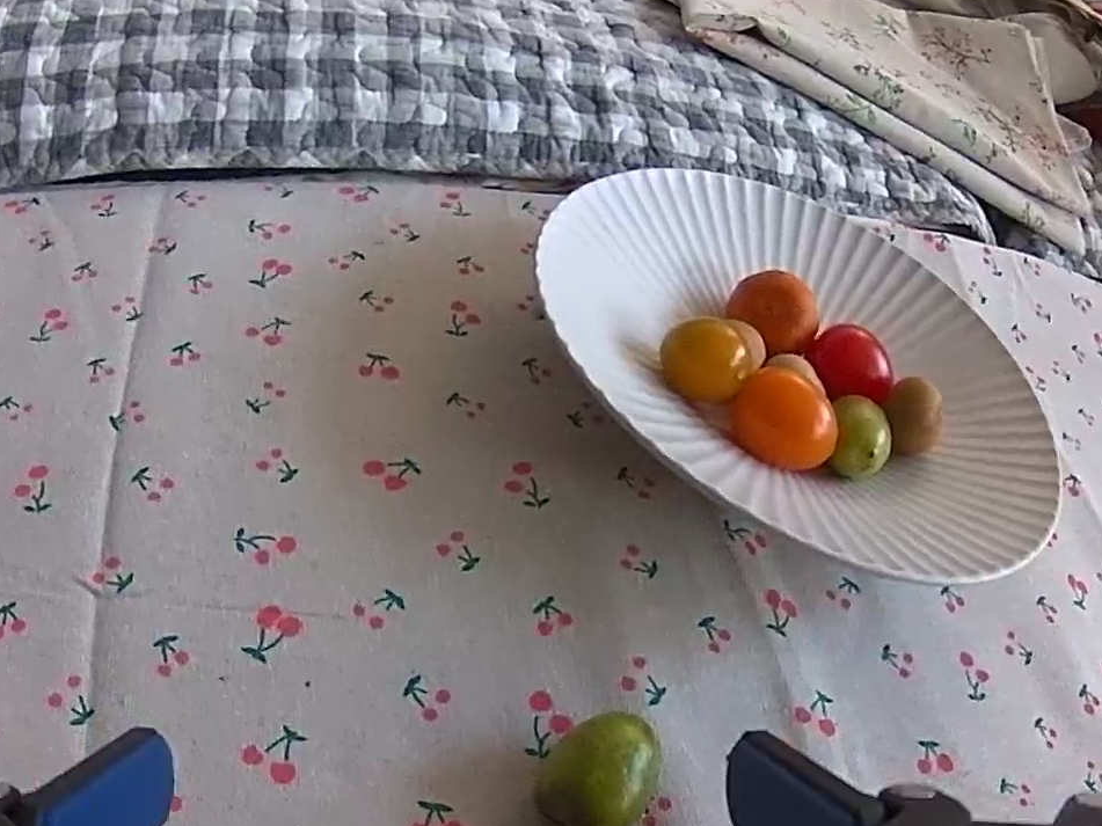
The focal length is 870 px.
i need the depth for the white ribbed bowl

I'd say 12.7 inches.

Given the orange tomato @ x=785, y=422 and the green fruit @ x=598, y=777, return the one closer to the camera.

The green fruit is in front.

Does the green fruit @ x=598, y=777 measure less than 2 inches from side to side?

Yes.

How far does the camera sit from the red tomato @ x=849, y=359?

Maybe 11.5 inches.

